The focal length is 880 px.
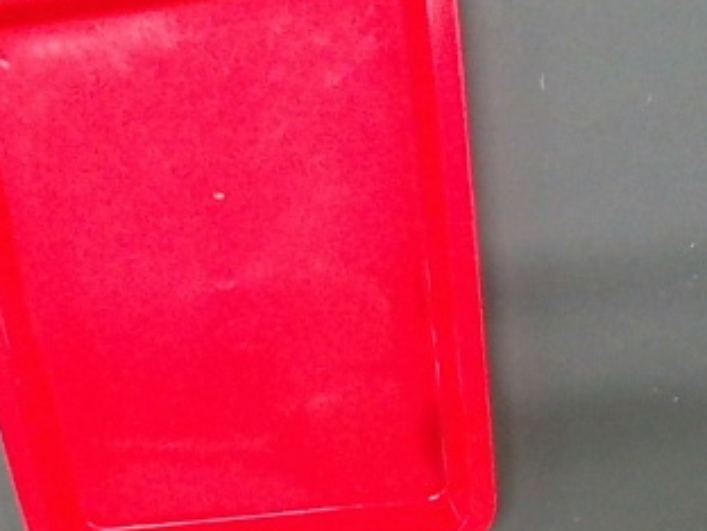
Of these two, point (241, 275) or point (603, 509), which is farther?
point (603, 509)

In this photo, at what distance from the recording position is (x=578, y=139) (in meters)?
0.455

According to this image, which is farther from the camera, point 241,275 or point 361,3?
point 241,275

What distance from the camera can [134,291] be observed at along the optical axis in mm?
473

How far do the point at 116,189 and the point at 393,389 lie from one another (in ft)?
0.602

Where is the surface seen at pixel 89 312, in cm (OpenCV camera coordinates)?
(-14.5, 2.6, 47.6)

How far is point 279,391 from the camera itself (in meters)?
0.487

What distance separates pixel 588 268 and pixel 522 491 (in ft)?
0.441

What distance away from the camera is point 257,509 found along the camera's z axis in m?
0.504

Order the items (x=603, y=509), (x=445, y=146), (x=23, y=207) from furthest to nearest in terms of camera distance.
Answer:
(x=603, y=509)
(x=23, y=207)
(x=445, y=146)

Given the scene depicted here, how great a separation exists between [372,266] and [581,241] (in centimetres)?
11.0

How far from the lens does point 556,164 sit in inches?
18.05

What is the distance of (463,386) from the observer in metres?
0.467

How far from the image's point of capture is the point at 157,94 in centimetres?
44.9

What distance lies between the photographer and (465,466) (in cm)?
47.9

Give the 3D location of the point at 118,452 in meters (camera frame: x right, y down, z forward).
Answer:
(-0.136, 0.108, 0.496)

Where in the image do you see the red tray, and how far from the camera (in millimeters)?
(211, 243), 467 millimeters

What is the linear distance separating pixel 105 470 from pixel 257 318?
13.1 cm
